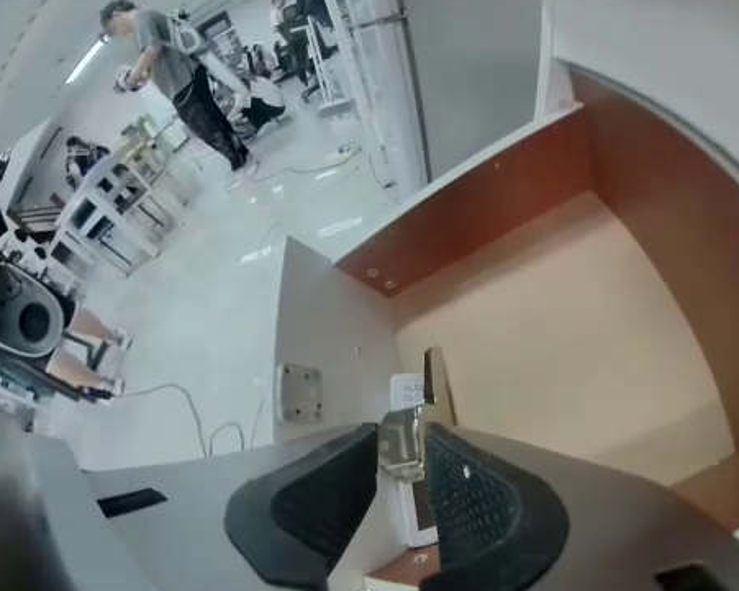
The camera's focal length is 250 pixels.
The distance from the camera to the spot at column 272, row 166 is 1724 mm.
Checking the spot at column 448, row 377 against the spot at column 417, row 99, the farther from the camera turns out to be the spot at column 417, row 99.
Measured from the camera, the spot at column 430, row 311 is 262 mm away.
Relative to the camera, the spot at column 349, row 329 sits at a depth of 230 mm.
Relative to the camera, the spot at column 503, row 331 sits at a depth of 203 mm.
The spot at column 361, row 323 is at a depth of 246 mm.
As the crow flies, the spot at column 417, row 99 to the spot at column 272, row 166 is 1634 mm.
